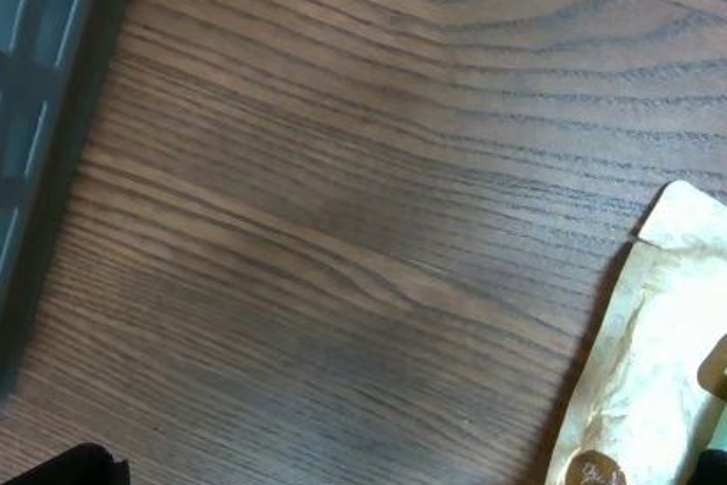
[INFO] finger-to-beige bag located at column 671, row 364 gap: 14.3cm.
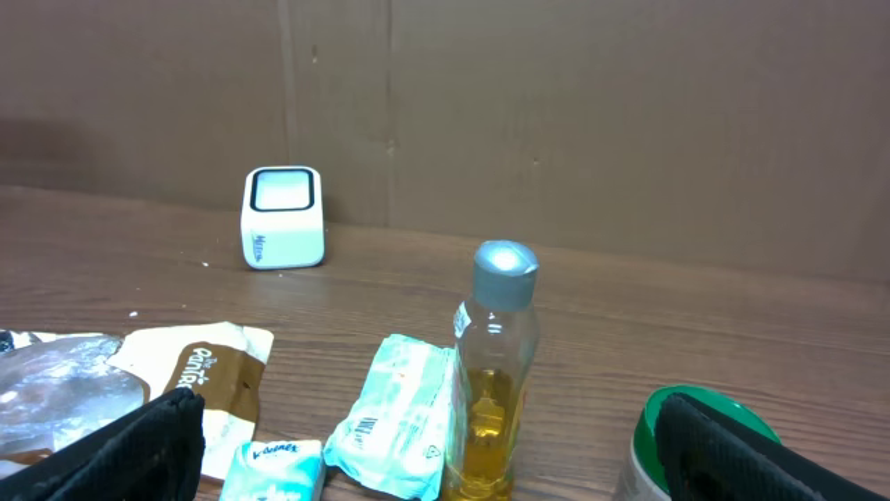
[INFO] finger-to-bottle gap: 13.4cm.
